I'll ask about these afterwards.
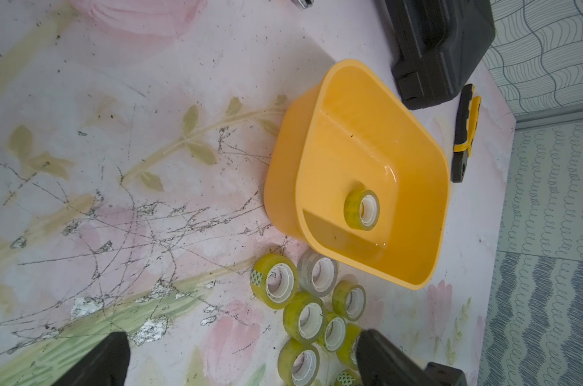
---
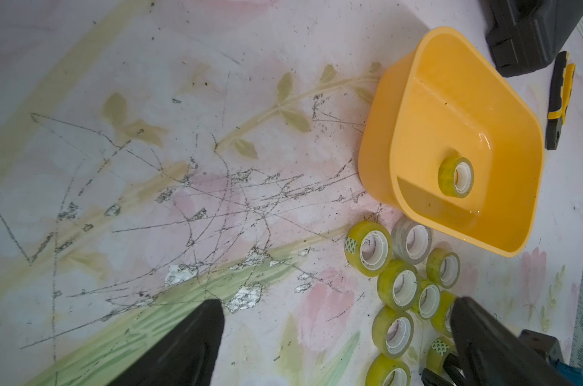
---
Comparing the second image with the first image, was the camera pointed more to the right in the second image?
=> No
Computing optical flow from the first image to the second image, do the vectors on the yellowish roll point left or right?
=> Right
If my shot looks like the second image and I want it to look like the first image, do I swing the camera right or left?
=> Right
